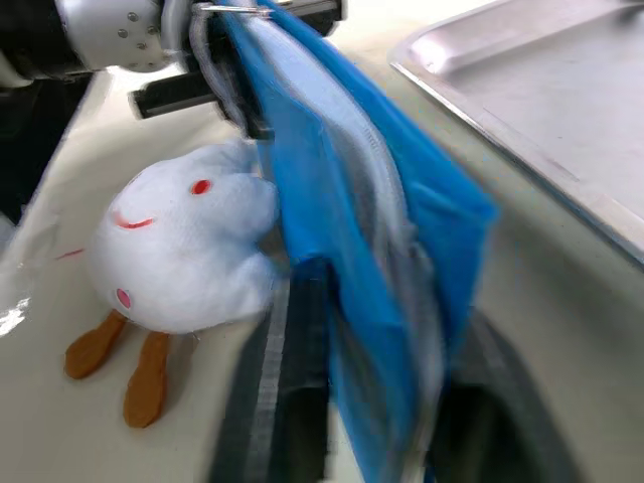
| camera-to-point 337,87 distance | 94 mm |
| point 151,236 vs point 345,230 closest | point 345,230 |
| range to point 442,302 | 67 mm |
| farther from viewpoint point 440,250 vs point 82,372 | point 82,372 |
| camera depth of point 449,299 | 66 mm |
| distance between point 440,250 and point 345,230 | 19 mm |
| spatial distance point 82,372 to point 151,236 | 61 mm |
